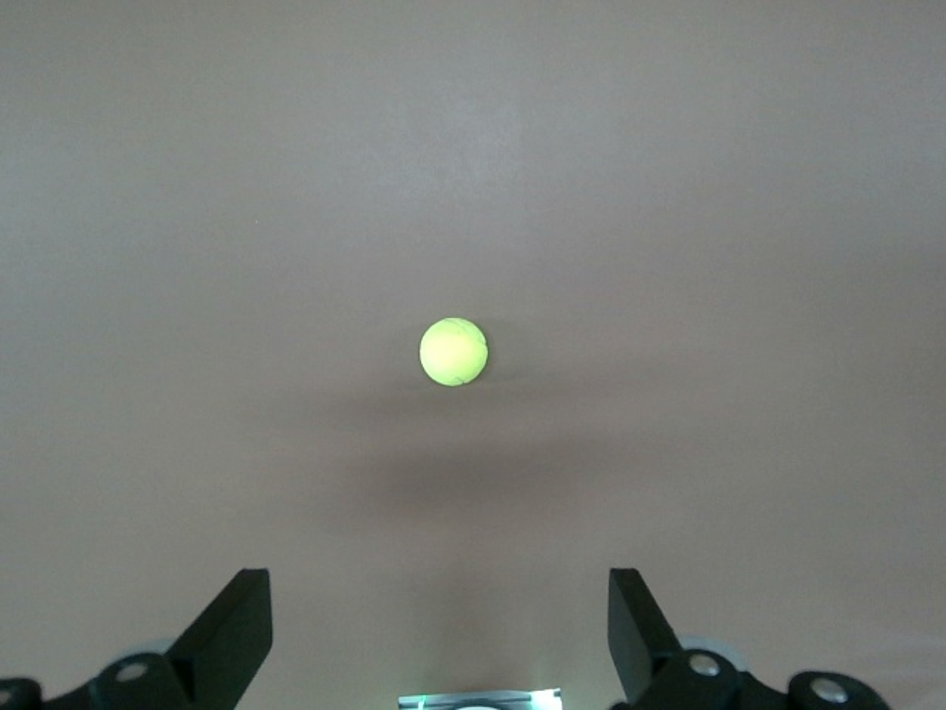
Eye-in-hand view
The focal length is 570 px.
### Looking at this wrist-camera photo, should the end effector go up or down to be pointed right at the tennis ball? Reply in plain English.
That's a move up.

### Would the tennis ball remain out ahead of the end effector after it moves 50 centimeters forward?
nope

